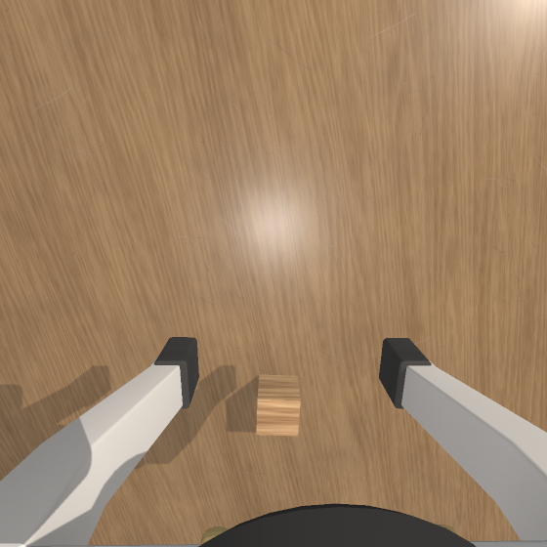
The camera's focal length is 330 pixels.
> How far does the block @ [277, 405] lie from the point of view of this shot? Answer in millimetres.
Around 219 mm.
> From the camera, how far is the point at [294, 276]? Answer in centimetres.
Around 22.4 cm.
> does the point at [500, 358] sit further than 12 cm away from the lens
Yep.
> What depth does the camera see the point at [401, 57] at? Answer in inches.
Around 7.4 in.
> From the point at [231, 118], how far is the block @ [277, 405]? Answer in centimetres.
Around 18.3 cm.
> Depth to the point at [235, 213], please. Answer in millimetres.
Around 212 mm.
